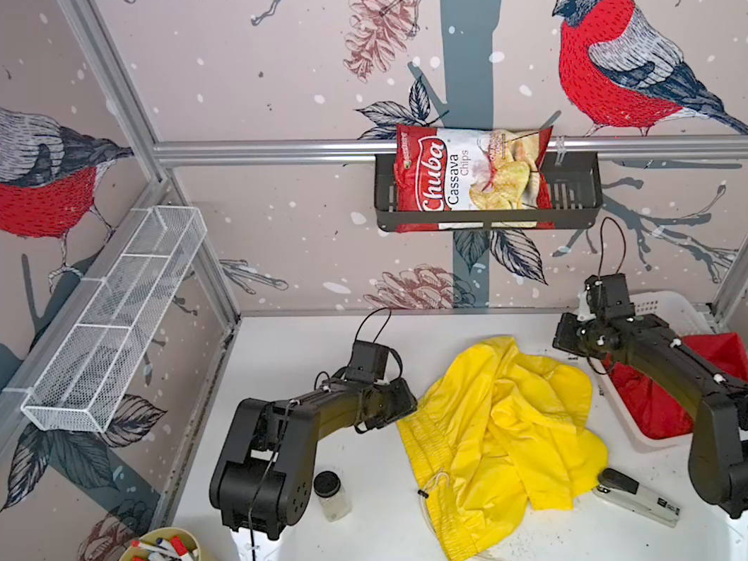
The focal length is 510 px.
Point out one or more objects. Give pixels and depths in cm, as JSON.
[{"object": "grey stapler", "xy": [611, 484], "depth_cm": 90.4}]
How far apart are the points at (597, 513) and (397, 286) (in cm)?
67.8
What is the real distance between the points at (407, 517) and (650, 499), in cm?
42.3
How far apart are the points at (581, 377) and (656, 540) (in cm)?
34.5
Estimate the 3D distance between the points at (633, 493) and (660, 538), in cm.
9.2
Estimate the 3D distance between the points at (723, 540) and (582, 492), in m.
0.336
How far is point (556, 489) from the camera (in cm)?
90.1
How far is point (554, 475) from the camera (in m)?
0.924
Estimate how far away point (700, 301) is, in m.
1.295
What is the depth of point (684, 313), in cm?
111.3
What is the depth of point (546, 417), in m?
0.971
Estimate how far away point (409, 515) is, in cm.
90.9
